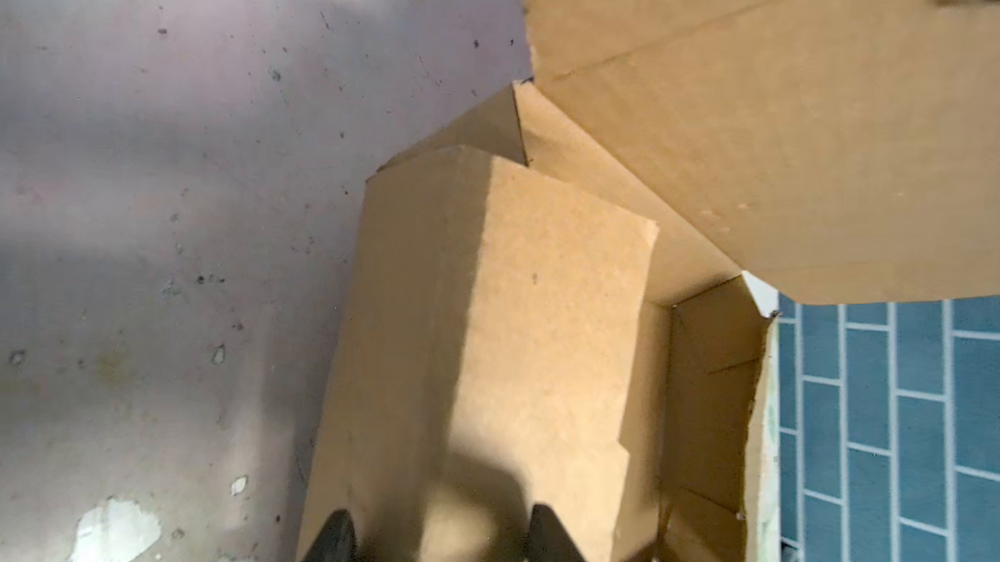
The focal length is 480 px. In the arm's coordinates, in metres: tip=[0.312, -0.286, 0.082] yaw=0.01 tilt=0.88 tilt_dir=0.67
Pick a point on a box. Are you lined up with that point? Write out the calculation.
Box: at (836, 93)
Spot straight below the gripper: (431, 529)
Gap right in the image ≈ 0.060 m
Gap up in the image ≈ 0.080 m
Image right, in the arm's axes = (cos(yaw), sin(yaw)) = (cos(0.01), sin(0.01)) = (1.000, 0.010)
Image up, in the arm's axes = (-sin(yaw), cos(yaw)) = (-0.010, 1.000)
Move = gap right · image right + gap up · image up = 0.060 · (1.000, 0.010) + 0.080 · (-0.010, 1.000) = (0.059, 0.081) m
Target = tip + move = (0.312, -0.286) + (0.059, 0.081) = (0.371, -0.205) m
Distance to move = √(0.059² + 0.081²) = 0.100 m
Lined up (within 0.02 m)? 0.100 ≥ 0.02, so no
